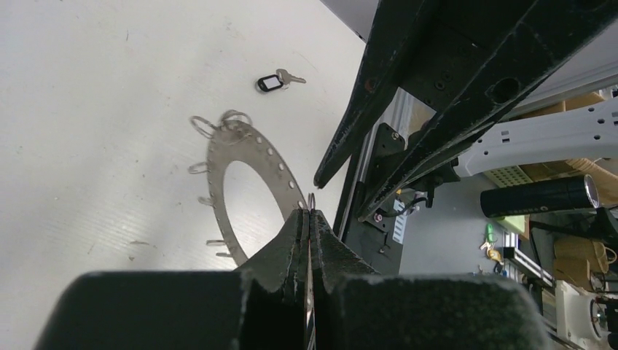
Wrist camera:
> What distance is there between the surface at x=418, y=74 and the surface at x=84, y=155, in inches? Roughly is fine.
13
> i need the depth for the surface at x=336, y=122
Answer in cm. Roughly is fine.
53
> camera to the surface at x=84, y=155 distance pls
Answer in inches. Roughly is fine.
12
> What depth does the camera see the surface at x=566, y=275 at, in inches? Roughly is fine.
132
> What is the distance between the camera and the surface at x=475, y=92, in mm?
119
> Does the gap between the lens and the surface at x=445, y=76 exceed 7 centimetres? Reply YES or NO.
YES
